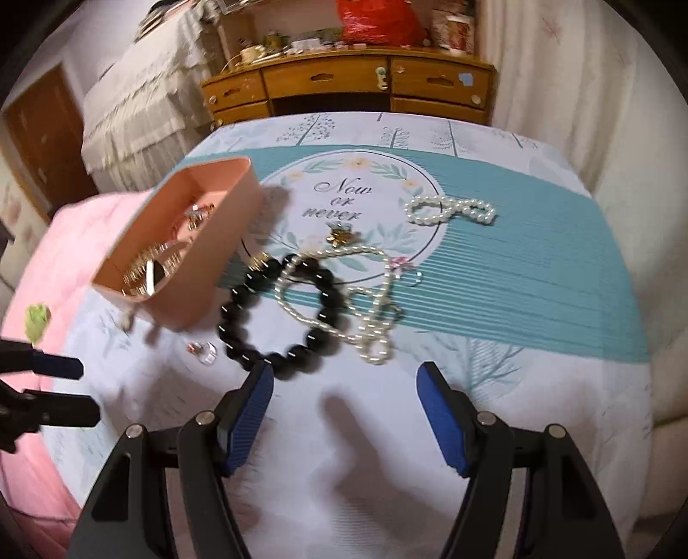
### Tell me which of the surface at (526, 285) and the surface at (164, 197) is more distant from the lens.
The surface at (164, 197)

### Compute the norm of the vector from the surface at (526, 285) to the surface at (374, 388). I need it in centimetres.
~13.9 cm

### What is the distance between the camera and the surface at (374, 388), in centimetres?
~14.6 cm

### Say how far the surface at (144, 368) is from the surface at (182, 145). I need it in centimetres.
~128.6 cm

